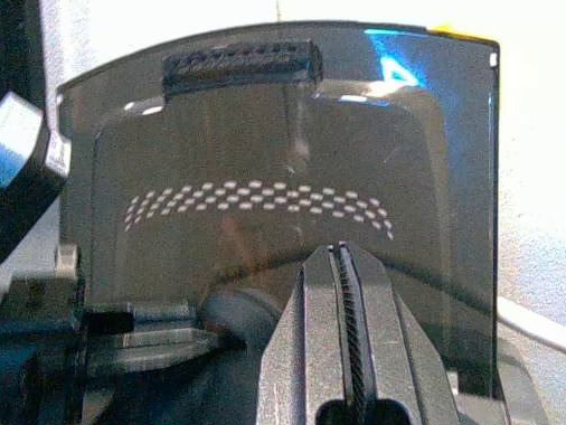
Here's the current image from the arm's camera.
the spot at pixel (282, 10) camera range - 53.3 cm
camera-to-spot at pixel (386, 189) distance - 36.4 cm
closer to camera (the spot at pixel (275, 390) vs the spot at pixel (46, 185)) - the spot at pixel (275, 390)
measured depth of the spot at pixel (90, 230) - 47.4 cm
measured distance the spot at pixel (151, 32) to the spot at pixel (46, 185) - 50.2 cm
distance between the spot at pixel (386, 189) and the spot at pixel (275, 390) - 31.1 cm
